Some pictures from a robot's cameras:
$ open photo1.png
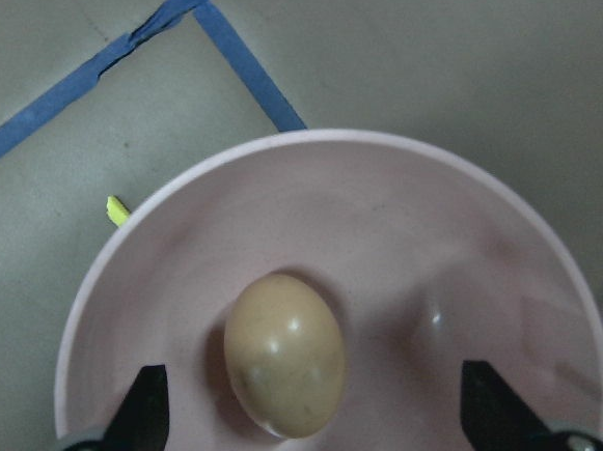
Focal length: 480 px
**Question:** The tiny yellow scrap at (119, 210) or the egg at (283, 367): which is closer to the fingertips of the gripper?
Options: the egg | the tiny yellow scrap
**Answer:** the egg

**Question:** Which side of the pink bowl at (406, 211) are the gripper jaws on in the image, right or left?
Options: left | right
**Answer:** left

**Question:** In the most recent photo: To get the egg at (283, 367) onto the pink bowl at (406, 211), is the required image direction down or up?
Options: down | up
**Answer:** up

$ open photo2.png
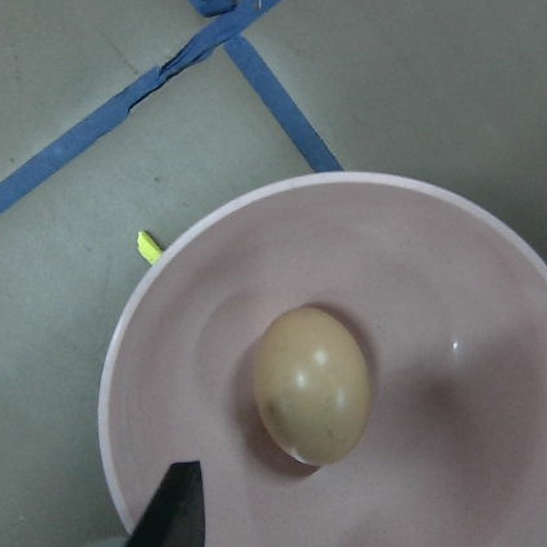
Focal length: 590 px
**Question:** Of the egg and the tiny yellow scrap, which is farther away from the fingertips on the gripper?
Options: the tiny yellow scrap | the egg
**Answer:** the tiny yellow scrap

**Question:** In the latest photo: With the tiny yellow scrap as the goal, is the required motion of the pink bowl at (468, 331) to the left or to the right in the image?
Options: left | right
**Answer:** left

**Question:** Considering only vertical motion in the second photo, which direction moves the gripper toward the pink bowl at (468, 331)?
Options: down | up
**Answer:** up

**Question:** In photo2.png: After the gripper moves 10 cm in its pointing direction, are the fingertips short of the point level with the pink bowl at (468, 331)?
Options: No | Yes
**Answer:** No

